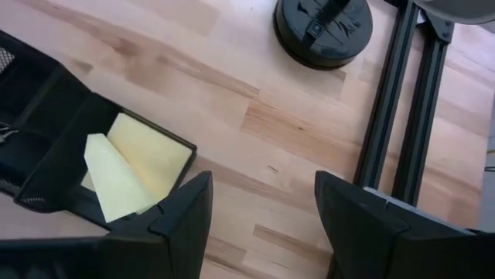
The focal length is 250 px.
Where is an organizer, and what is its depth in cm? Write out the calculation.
Pixel: (52, 108)
Opposite edges: (28, 208), (98, 94)
Size in the image = √((98 − 28)² + (208 − 94)²) = 134 px
Real size ≈ 10.5 cm
Depth = focal length × real size ÷ size in the image = 250 × 10.5 ÷ 134 = 19.6 cm
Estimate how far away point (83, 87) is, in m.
0.206
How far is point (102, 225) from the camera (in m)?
0.242
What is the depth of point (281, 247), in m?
0.275
